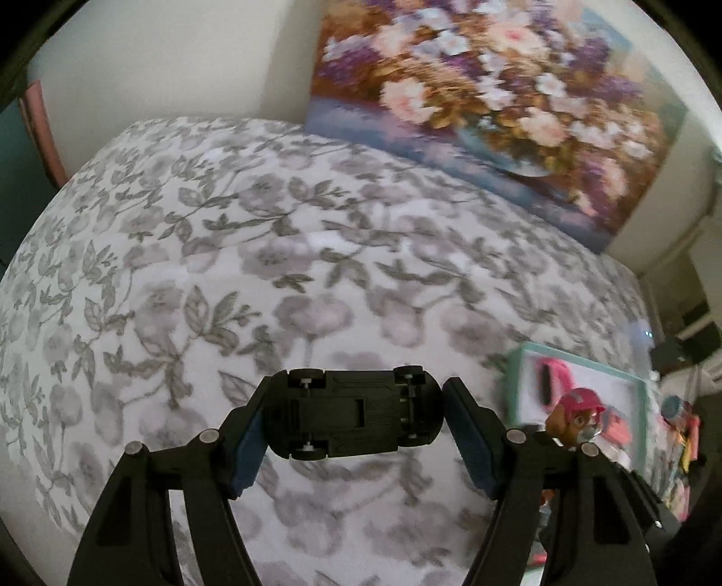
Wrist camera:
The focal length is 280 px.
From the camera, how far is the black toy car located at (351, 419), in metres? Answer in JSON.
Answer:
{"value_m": 0.097}
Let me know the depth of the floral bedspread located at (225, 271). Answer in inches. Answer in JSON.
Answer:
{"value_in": 9.8}
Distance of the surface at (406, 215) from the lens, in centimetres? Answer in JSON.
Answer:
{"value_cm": 32.3}
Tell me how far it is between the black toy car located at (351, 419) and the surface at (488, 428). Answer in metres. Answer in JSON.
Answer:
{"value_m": 0.049}
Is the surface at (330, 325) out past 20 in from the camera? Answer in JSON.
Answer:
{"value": false}
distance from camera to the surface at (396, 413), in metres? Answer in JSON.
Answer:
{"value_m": 0.102}
